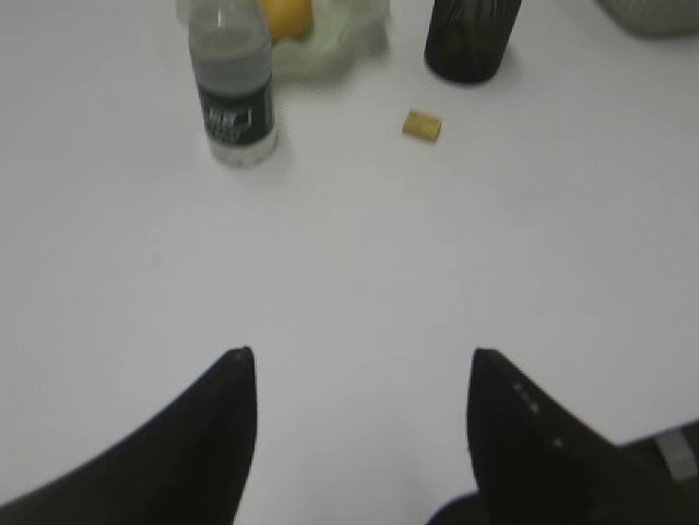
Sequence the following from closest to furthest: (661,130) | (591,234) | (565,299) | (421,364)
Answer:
(421,364) → (565,299) → (591,234) → (661,130)

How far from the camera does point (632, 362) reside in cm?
38.2

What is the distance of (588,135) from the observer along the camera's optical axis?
19.90 inches

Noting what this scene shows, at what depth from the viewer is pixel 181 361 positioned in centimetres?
36.2

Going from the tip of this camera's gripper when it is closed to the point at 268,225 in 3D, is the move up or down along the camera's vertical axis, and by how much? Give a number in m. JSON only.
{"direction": "up", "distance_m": 0.048}

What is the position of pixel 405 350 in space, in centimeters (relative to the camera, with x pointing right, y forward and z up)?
(3.9, 37.6, -7.6)

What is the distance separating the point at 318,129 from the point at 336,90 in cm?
5.5

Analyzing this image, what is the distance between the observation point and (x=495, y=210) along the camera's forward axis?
17.71 inches

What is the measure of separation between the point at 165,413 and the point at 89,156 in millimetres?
424

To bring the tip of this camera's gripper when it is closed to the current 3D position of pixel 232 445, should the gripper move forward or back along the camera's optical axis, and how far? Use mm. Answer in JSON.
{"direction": "back", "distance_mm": 20}

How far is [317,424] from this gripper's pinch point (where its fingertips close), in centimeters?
23.9

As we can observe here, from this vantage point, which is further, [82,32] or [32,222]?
[82,32]

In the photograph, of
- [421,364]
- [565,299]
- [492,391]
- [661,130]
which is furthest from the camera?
[661,130]

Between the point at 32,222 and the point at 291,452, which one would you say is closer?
the point at 291,452

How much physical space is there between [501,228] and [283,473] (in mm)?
251

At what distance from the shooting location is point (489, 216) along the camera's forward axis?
1.465 ft

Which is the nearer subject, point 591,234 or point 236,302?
point 236,302

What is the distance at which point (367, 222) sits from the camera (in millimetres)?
435

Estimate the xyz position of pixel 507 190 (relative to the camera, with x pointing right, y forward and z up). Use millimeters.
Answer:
(136, 462, 44)

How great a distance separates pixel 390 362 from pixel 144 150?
0.276m

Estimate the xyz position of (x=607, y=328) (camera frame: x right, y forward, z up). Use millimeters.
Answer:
(189, 395, -63)

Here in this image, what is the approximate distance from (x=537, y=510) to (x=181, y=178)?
415 mm

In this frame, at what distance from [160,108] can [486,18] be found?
303 mm

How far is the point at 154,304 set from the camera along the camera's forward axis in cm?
38.4

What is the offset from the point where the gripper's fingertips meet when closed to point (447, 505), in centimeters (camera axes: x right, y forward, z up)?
(5.6, 20.3, -12.2)

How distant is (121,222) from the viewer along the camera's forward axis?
421 millimetres

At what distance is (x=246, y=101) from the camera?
0.408 metres
